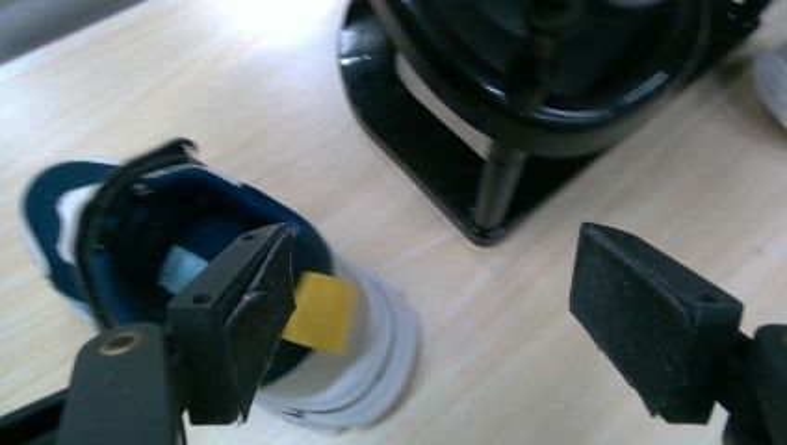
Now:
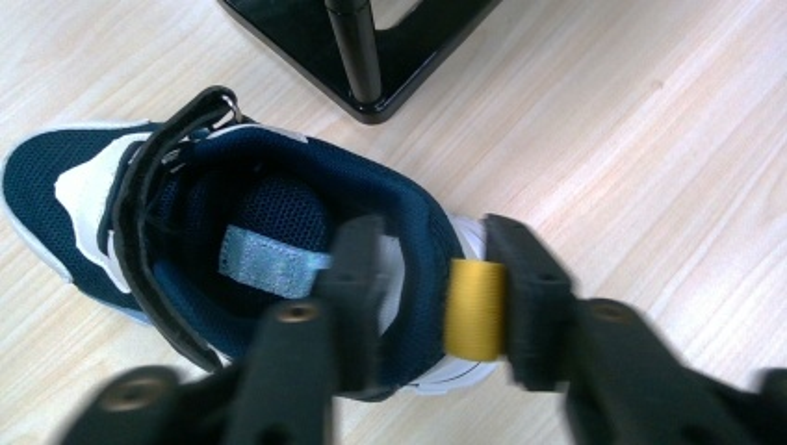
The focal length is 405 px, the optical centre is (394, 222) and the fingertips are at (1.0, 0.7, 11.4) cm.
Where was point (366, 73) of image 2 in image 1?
[495, 205]
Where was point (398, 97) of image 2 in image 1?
[510, 226]
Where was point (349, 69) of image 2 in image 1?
[483, 200]
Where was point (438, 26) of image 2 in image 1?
[552, 171]
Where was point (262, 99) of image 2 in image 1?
[385, 208]
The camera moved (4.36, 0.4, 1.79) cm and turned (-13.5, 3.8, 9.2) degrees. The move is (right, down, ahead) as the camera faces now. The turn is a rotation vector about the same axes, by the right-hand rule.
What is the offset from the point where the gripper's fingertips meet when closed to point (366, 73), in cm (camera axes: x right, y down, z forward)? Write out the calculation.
In image 1: (495, 205)
Lens distortion: small
With the camera's turn undone = (495, 205) rotated by (13.5, -3.8, -9.2) degrees = (459, 93)
Disparity in x = 459 − 366 = 93 px
Pixels from centre = 459 − 394 = 65 px
Depth = (focal length × move right − pixels from centre × move ahead) / disparity = (405 × 4.36 − 65 × 1.79) / 93 = (1765.8 − 116.35) / 93 = 1649.45 / 93 = 17.7 cm
Right of the camera = (x − centre x) × depth / focal length = (366 − 394) × 17.7 / 405 = -1.2 cm
Down from the camera = (y − centre y) × depth / focal length = (73 − 222) × 17.7 / 405 = -6.5 cm
Offset = (right, down, depth) − fingertips = (-1.2, -6.5, 17.7) − (1.0, 0.7, 11.4) = (-2.2, -7.2, 6.3) cm
Would closing now pinch that exact spot? no
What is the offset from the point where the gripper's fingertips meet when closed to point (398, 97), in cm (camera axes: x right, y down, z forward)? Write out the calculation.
In image 1: (510, 226)
Lens distortion: small
With the camera's turn undone = (510, 226) rotated by (13.5, -3.8, -9.2) degrees = (476, 113)
Disparity in x = 476 − 398 = 78 px
Pixels from centre = 476 − 394 = 82 px
Depth = (focal length × move right − pixels from centre × move ahead) / disparity = (405 × 4.36 − 82 × 1.79) / 78 = (1765.8 − 146.78) / 78 = 1619.02 / 78 = 20.8 cm
Right of the camera = (x − centre x) × depth / focal length = (398 − 394) × 20.8 / 405 = 0.2 cm
Down from the camera = (y − centre y) × depth / focal length = (97 − 222) × 20.8 / 405 = -6.4 cm
Offset = (right, down, depth) − fingertips = (0.2, -6.4, 20.8) − (1.0, 0.7, 11.4) = (-0.8, -7.1, 9.4) cm
Would closing now pinch that exact spot? no
